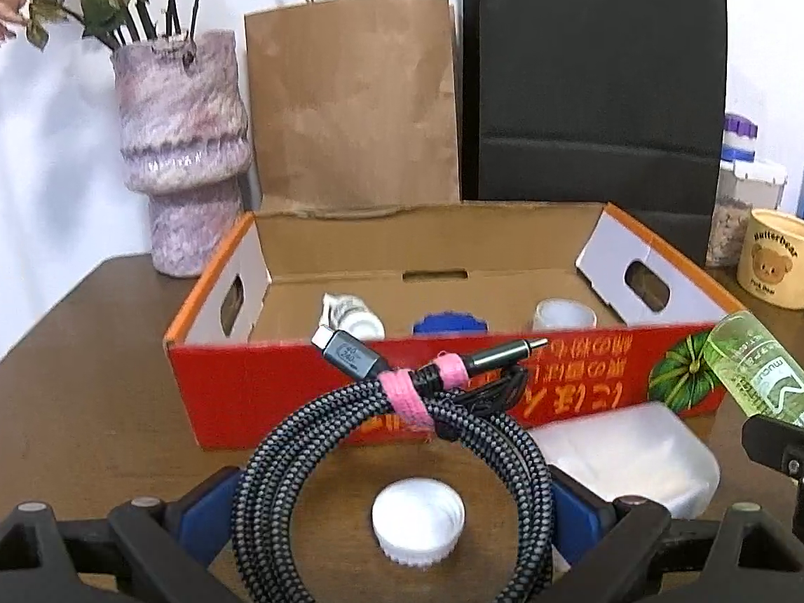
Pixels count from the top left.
From the camera's view, which of right or left makes the statement 'the white ribbed cap located at (415, 514) lies to the ___ of the purple vase' untrue?
Options: left | right
left
If the white ribbed cap located at (415, 514) and the purple vase swapped places, would the white ribbed cap located at (415, 514) look bigger to the camera afterward?
Options: no | yes
no
If an editor dragged the two together until they overlapped, respecting occlusion by depth, which of the purple vase or the white ribbed cap located at (415, 514) would get covered?
Options: the purple vase | the white ribbed cap
the purple vase
Is the left half of the image free of the purple vase?
Options: yes | no
no
Which half of the picture (right or left) would you mask so that the black paper bag located at (594, 49) stays visible?
Options: right | left
left
